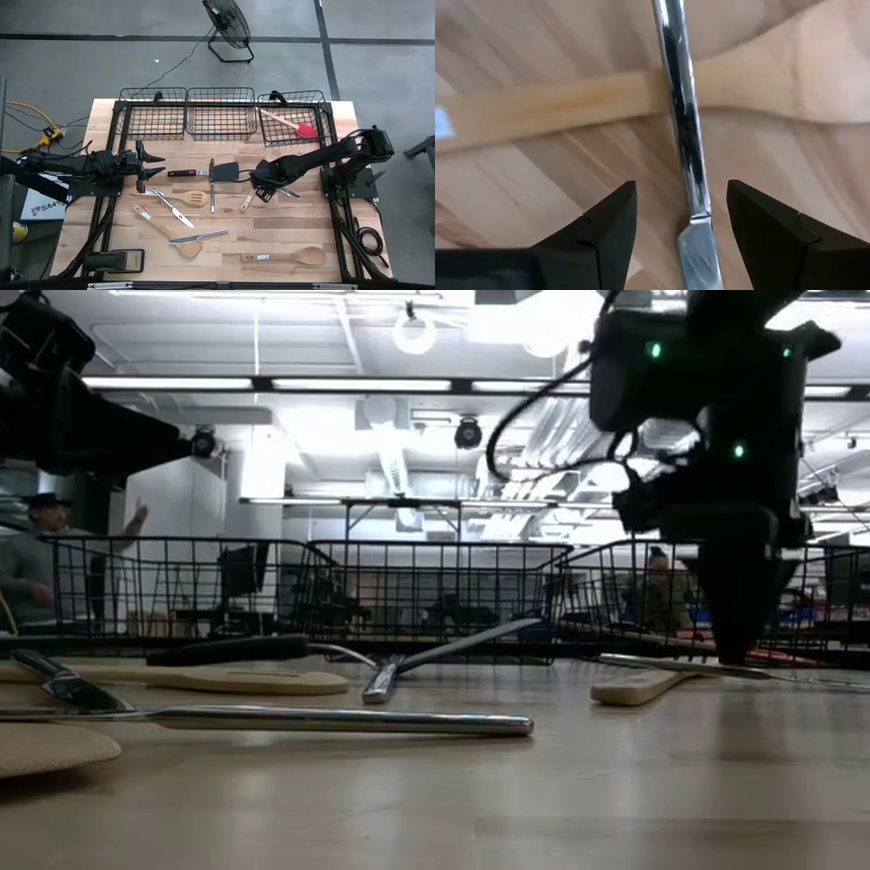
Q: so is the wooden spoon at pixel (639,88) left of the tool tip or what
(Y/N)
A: Y
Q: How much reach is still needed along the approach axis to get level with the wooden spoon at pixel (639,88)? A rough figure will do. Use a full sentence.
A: The forward distance from the fingertips along the gripper's axis to the wooden spoon at pixel (639,88) is 17 mm.
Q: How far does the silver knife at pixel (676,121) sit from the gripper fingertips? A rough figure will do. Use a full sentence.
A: Right now, the silver knife at pixel (676,121) is 29 mm from the gripper tips.
